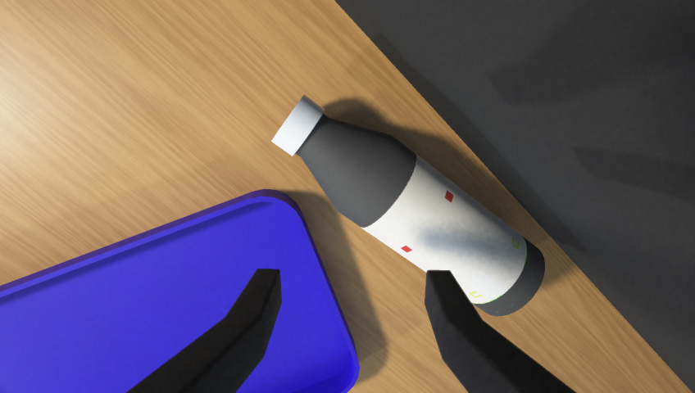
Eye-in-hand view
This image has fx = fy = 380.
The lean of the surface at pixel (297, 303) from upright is 90°.
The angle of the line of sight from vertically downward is 14°.
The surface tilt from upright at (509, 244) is 51°.
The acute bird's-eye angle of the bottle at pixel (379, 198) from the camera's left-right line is 37°.
